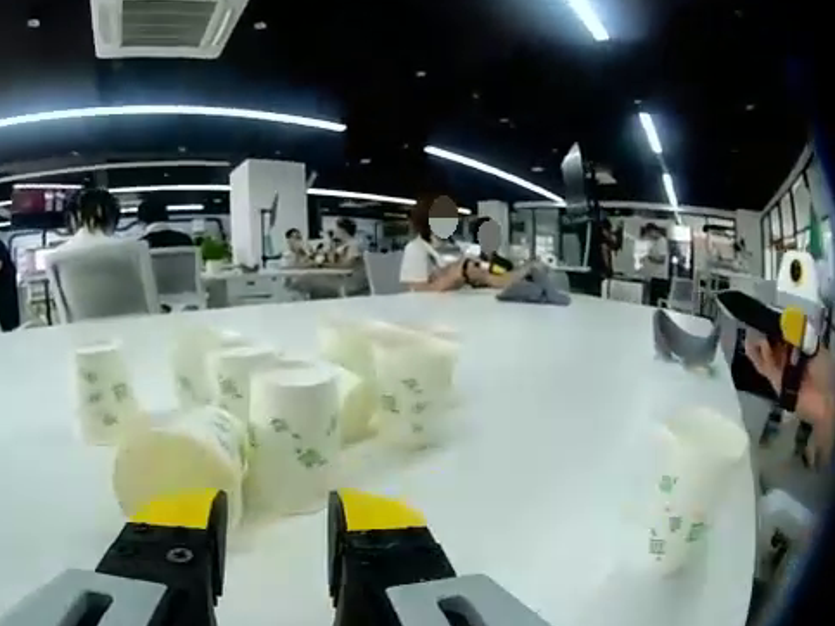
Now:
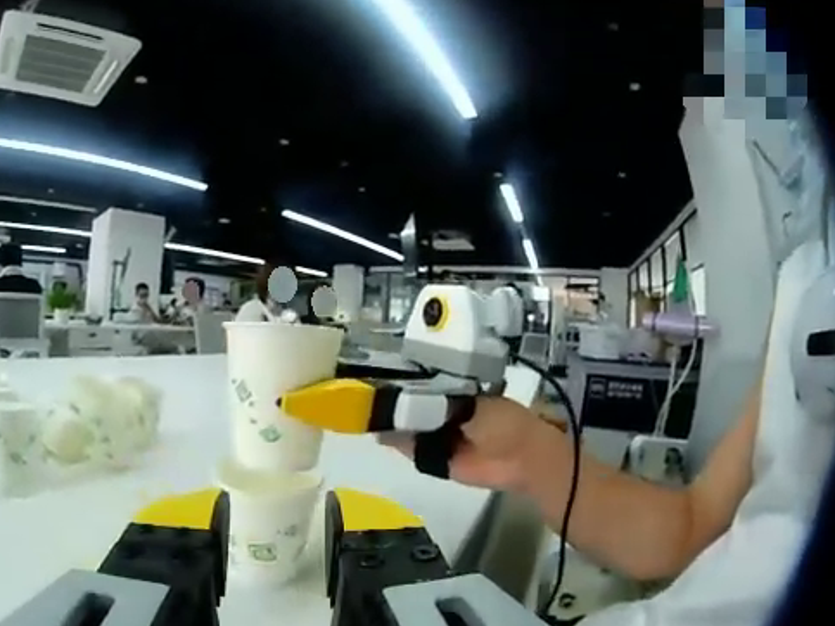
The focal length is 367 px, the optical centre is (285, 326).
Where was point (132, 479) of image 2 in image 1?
[448, 455]
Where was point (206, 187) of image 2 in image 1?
[345, 128]
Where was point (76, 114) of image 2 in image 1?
[196, 70]
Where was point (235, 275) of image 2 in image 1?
[378, 217]
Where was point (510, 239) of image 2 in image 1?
[650, 173]
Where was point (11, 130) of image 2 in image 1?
[127, 97]
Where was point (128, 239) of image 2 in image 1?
[271, 187]
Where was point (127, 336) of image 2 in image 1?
[281, 282]
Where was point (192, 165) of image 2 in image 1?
[327, 106]
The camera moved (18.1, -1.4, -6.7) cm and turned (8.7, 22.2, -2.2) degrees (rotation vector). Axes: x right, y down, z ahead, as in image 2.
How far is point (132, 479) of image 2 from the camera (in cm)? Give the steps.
In image 1: (448, 455)
Lens distortion: too large to triangulate
Estimated depth ≈ 33.4 cm
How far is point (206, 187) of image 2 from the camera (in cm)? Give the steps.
In image 1: (345, 128)
Lens distortion: too large to triangulate
Estimated depth ≈ 422.4 cm
